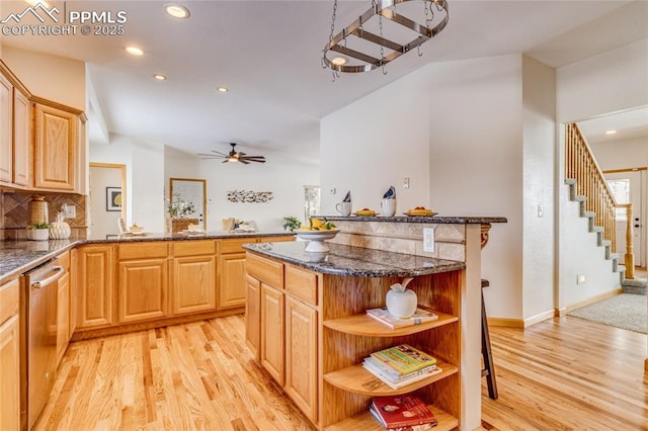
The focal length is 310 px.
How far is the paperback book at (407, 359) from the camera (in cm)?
162.1
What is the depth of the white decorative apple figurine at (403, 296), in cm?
154.6
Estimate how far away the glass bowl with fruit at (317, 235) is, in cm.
196.7
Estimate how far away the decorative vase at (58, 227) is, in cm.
290.6
